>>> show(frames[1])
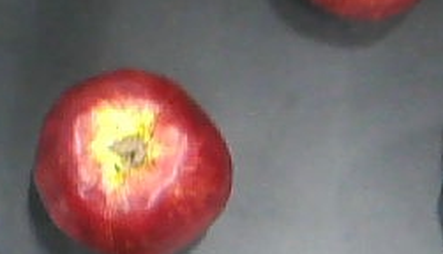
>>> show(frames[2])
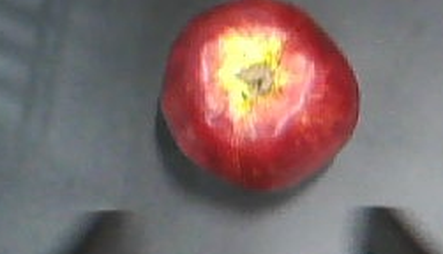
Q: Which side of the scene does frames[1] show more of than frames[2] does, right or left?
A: right
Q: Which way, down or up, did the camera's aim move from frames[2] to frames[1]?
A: up
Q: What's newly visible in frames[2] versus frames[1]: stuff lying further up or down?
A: down
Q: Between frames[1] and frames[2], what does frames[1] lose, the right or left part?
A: left
